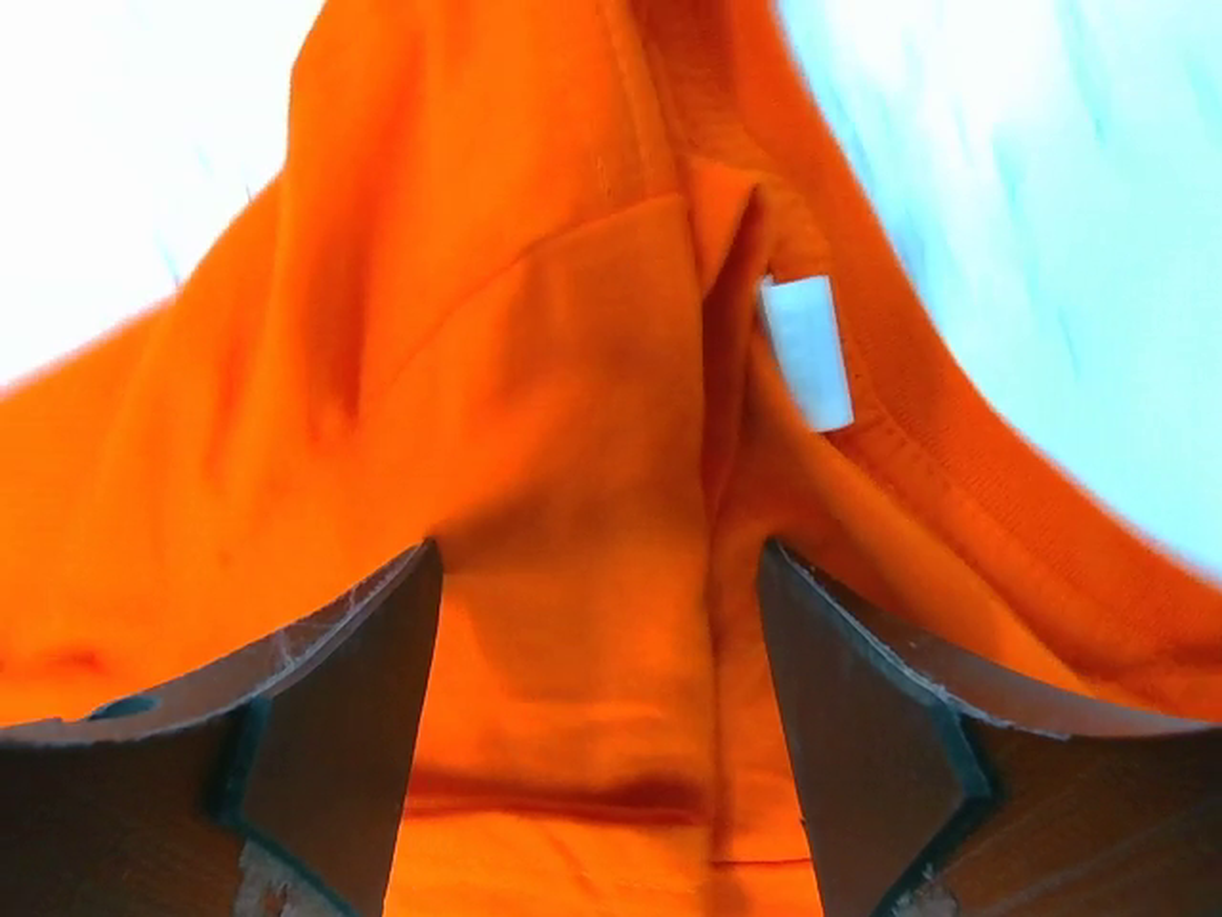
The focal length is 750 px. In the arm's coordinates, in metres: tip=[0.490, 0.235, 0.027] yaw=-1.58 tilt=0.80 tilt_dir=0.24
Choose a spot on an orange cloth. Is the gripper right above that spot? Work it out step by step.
Orange cloth: pixel (472, 333)
Going straight down, the gripper lands at: (597, 564)
Gap right in the picture ≈ -0.021 m
Gap up in the picture ≈ 0.046 m
Picture right, in the arm's axes = (cos(yaw), sin(yaw)) = (cos(-1.58), sin(-1.58)) = (-0.009, -1.000)
Picture up, in the arm's axes = (-sin(yaw), cos(yaw)) = (1.000, -0.009)
Move = gap right × picture right + gap up × picture up = -0.021 × (-0.009, -1.000) + 0.046 × (1.000, -0.009) = (0.046, 0.021) m
Target = tip + move = (0.490, 0.235) + (0.046, 0.021) = (0.536, 0.256) m
Length of the move = √(0.046² + 0.021²) = 0.051 m
Lined up (within 0.02 m)? 0.051 ≥ 0.02, so no
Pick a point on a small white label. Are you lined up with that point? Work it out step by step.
Small white label: pixel (799, 310)
Going straight down, the gripper lands at: (597, 564)
Gap right in the picture ≈ 0.039 m
Gap up in the picture ≈ 0.048 m
Picture right, in the arm's axes = (cos(yaw), sin(yaw)) = (cos(-1.58), sin(-1.58)) = (-0.009, -1.000)
Picture up, in the arm's axes = (-sin(yaw), cos(yaw)) = (1.000, -0.009)
Move = gap right × picture right + gap up × picture up = 0.039 × (-0.009, -1.000) + 0.048 × (1.000, -0.009) = (0.048, -0.039) m
Target = tip + move = (0.490, 0.235) + (0.048, -0.039) = (0.538, 0.196) m
Length of the move = √(0.048² + (-0.039)²) = 0.062 m
Lined up (within 0.02 m)? 0.062 ≥ 0.02, so no
